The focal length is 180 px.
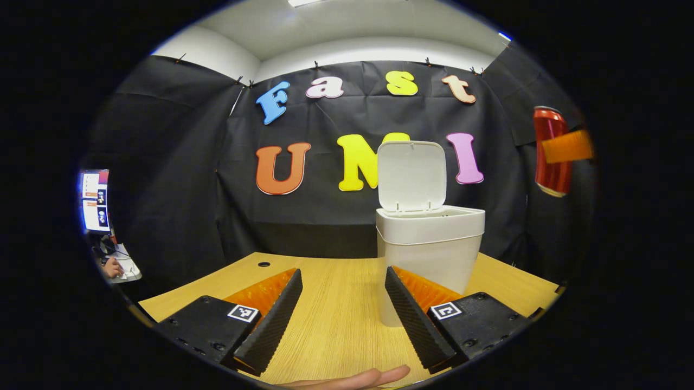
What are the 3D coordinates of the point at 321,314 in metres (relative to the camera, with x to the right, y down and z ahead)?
(-0.054, 0.303, 0.311)

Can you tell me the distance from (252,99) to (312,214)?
0.904 meters

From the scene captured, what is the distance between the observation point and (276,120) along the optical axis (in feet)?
2.639

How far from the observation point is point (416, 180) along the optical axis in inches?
15.80

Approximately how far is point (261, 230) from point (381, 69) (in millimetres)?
1277

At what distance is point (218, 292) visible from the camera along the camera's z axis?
326 millimetres

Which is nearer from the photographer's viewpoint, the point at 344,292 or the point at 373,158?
the point at 344,292

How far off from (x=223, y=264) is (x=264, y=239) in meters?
0.346

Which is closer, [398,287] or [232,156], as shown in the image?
[398,287]

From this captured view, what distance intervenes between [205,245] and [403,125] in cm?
122.0

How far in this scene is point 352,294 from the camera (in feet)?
1.340

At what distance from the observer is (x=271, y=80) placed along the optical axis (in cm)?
82.2

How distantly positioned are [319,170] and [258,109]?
1.963 feet

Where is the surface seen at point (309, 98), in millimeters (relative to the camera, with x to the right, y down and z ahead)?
(-205, -648, 816)

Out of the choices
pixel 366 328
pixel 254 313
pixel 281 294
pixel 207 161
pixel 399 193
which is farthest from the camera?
pixel 207 161

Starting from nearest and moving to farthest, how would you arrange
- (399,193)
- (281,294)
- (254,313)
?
(254,313) → (281,294) → (399,193)

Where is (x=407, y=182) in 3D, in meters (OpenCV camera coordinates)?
(0.151, -0.046, 0.403)

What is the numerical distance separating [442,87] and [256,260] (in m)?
1.456

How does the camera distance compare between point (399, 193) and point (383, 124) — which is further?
point (383, 124)

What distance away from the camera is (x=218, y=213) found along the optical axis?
740 millimetres

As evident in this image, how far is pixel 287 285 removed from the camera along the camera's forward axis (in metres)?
0.110

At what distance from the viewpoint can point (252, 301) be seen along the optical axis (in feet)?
0.261

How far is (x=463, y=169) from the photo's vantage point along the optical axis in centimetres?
67.9
